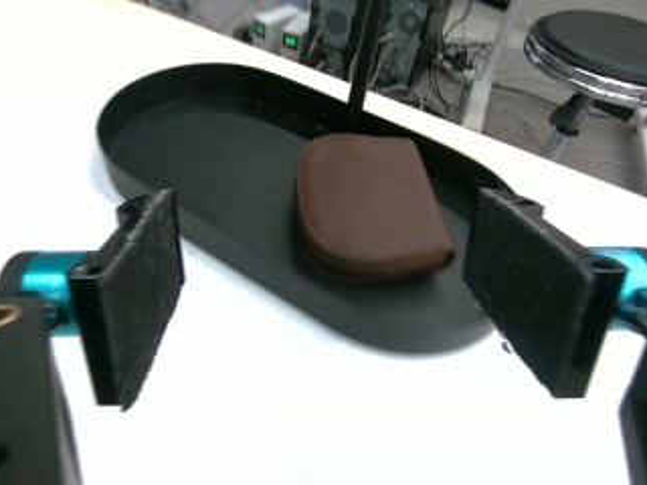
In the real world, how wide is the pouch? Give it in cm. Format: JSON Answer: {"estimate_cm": 8.5}
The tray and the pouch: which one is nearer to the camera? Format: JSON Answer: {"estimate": "pouch"}
